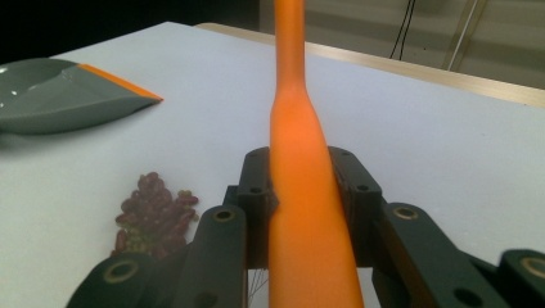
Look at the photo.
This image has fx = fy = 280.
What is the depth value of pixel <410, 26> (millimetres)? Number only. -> 1235
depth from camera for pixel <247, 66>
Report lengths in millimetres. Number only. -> 382
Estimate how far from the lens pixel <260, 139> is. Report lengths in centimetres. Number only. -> 25.2
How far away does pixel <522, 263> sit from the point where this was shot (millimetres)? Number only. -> 55
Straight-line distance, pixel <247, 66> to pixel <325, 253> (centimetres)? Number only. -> 34.9
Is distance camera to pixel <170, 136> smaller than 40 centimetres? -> yes
